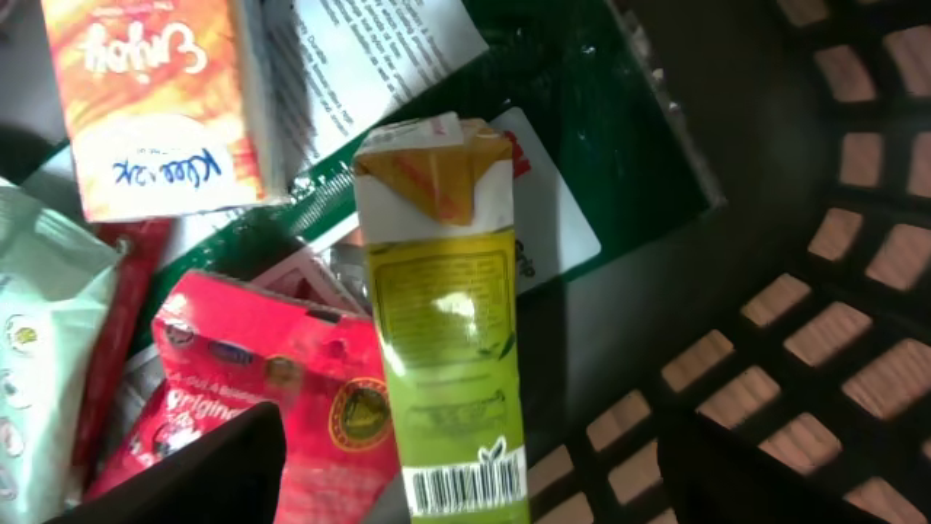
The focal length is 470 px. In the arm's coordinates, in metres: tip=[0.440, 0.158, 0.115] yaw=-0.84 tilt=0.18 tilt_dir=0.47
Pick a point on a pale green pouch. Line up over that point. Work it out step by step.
Pale green pouch: at (37, 335)
Going straight down, the gripper lands at: (460, 361)
Gap right in the picture ≈ -0.120 m
Gap up in the picture ≈ 0.001 m
Picture right, in the arm's axes = (cos(yaw), sin(yaw)) = (cos(-0.84), sin(-0.84)) = (0.667, -0.745)
Picture up, in the arm's axes = (-sin(yaw), cos(yaw)) = (0.745, 0.667)
Move = gap right · picture right + gap up · picture up = -0.120 · (0.667, -0.745) + 0.001 · (0.745, 0.667) = (-0.079, 0.090) m
Goal = tip + move = (0.440, 0.158) + (-0.079, 0.090) = (0.361, 0.248) m
Distance to move = √((-0.079)² + 0.090²) = 0.120 m
Lined up to begin with (within 0.02 m)? 0.120 ≥ 0.02, so no
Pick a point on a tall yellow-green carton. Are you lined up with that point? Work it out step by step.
Tall yellow-green carton: at (444, 335)
Going straight down, the gripper lands at: (460, 361)
Gap right in the picture ≈ -0.004 m
Gap up in the picture ≈ 0.008 m
Picture right, in the arm's axes = (cos(yaw), sin(yaw)) = (cos(-0.84), sin(-0.84)) = (0.667, -0.745)
Picture up, in the arm's axes = (-sin(yaw), cos(yaw)) = (0.745, 0.667)
Move = gap right · picture right + gap up · picture up = -0.004 · (0.667, -0.745) + 0.008 · (0.745, 0.667) = (0.003, 0.008) m
Goal = tip + move = (0.440, 0.158) + (0.003, 0.008) = (0.443, 0.166) m
Distance to move = √(0.003² + 0.008²) = 0.009 m
Lined up (within 0.02 m)? 0.009 < 0.02, so yes
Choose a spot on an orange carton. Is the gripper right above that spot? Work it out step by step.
Orange carton: at (147, 102)
Going straight down, the gripper lands at: (460, 361)
Gap right in the picture ≈ -0.081 m
Gap up in the picture ≈ 0.065 m
Picture right, in the arm's axes = (cos(yaw), sin(yaw)) = (cos(-0.84), sin(-0.84)) = (0.667, -0.745)
Picture up, in the arm's axes = (-sin(yaw), cos(yaw)) = (0.745, 0.667)
Move = gap right · picture right + gap up · picture up = -0.081 · (0.667, -0.745) + 0.065 · (0.745, 0.667) = (-0.006, 0.104) m
Goal = tip + move = (0.440, 0.158) + (-0.006, 0.104) = (0.434, 0.262) m
Distance to move = √((-0.006)² + 0.104²) = 0.104 m
Lined up (within 0.02 m)? 0.104 ≥ 0.02, so no
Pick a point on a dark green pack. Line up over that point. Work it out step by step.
Dark green pack: at (582, 133)
Going straight down, the gripper lands at: (460, 361)
Gap right in the picture ≈ 0.042 m
Gap up in the picture ≈ 0.056 m
Picture right, in the arm's axes = (cos(yaw), sin(yaw)) = (cos(-0.84), sin(-0.84)) = (0.667, -0.745)
Picture up, in the arm's axes = (-sin(yaw), cos(yaw)) = (0.745, 0.667)
Move = gap right · picture right + gap up · picture up = 0.042 · (0.667, -0.745) + 0.056 · (0.745, 0.667) = (0.070, 0.006) m
Goal = tip + move = (0.440, 0.158) + (0.070, 0.006) = (0.510, 0.164) m
Distance to move = √(0.070² + 0.006²) = 0.070 m
Lined up to begin with (within 0.02 m)? 0.070 ≥ 0.02, so no
